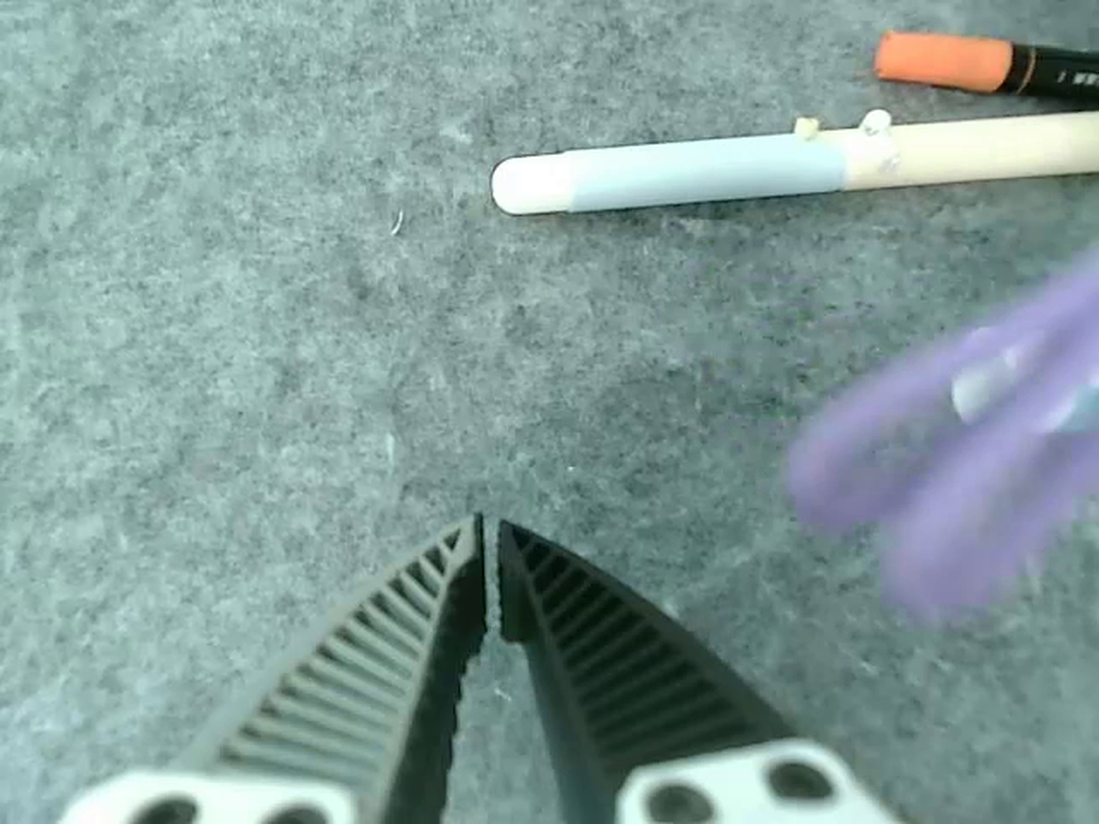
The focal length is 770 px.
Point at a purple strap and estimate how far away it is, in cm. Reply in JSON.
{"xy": [977, 447], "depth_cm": 15.3}
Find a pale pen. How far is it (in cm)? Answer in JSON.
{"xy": [771, 163], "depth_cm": 15.8}
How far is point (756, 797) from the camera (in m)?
0.067
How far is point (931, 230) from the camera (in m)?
0.164
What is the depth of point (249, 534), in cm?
14.8
